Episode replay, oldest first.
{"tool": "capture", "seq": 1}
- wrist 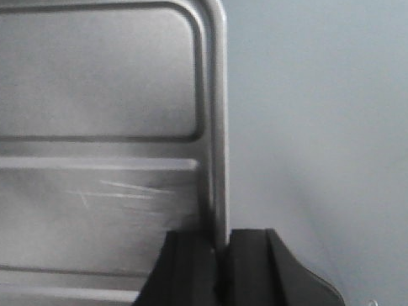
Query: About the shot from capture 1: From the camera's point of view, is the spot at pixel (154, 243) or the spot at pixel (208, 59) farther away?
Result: spot at pixel (154, 243)
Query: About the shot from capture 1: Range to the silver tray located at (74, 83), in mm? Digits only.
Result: 112
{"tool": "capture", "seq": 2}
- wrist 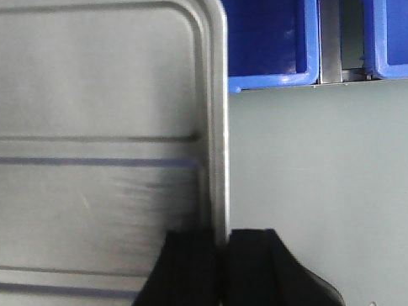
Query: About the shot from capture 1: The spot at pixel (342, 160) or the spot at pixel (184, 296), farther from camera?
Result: spot at pixel (342, 160)
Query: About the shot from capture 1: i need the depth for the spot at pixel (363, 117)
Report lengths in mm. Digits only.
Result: 912
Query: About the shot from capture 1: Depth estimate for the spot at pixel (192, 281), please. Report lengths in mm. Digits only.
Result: 85
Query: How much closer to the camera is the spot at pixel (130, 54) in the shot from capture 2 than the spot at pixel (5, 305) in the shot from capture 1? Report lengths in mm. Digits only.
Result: 21
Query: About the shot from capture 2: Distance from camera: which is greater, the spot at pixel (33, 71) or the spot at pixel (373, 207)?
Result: spot at pixel (373, 207)
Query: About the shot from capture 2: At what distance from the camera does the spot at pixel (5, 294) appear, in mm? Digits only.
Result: 150
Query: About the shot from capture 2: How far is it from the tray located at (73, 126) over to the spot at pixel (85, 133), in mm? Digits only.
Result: 4
